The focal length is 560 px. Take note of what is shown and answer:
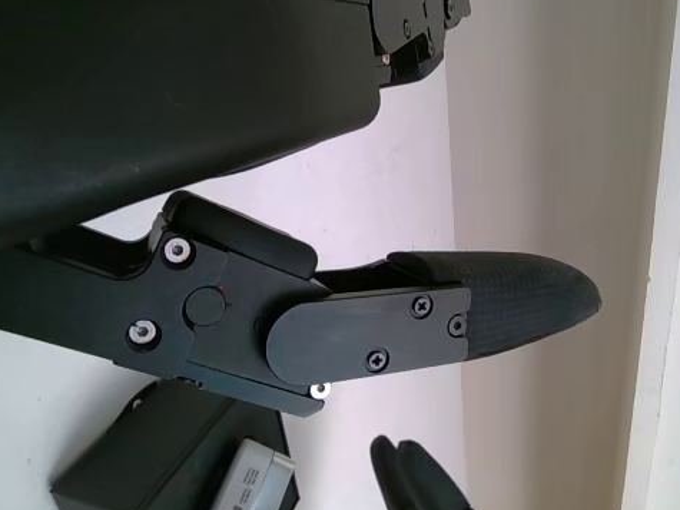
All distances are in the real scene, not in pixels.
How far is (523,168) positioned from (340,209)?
0.608ft

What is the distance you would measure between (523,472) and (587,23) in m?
0.380

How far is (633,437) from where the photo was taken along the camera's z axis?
424 millimetres

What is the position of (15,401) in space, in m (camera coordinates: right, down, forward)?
(-0.077, 0.035, 0.132)

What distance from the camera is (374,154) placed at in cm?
29.9

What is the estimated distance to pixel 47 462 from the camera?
0.140 metres

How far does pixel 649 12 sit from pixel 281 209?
255mm

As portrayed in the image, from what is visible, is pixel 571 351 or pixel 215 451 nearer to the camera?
pixel 215 451

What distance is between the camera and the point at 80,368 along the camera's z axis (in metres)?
0.147

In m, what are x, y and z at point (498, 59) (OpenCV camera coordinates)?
(0.106, -0.130, 0.373)

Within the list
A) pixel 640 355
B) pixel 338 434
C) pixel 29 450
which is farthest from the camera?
pixel 640 355

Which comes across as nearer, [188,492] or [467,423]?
[188,492]

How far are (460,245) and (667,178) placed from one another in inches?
5.98

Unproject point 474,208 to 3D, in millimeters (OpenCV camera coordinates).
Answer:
(101, -35, 423)

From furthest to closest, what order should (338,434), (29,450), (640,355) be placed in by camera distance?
(640,355)
(338,434)
(29,450)

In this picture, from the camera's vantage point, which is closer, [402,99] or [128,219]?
[128,219]

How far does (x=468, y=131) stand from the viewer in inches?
15.78

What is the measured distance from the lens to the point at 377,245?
1.020 ft

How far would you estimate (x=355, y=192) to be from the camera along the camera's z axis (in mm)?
282

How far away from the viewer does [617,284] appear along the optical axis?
0.399m

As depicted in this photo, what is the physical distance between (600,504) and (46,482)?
489mm

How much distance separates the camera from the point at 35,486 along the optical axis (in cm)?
13.7

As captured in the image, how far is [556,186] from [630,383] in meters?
0.165
